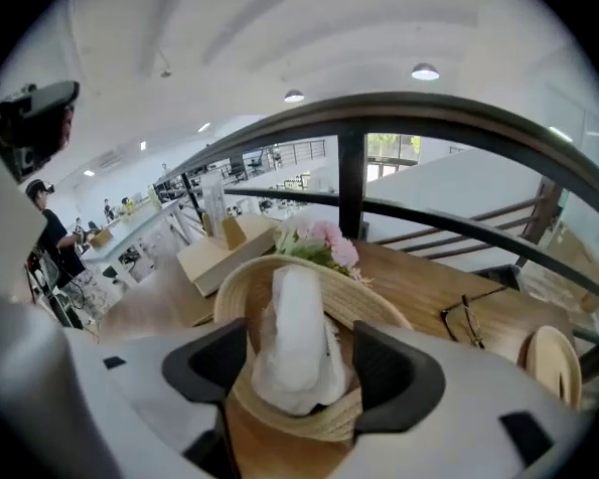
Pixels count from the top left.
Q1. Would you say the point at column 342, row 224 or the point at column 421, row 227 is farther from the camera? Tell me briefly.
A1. The point at column 421, row 227 sits farther back.

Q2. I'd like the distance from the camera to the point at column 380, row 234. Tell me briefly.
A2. About 1.92 m.

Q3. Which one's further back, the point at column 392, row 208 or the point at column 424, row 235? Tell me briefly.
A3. The point at column 424, row 235, I'd say.

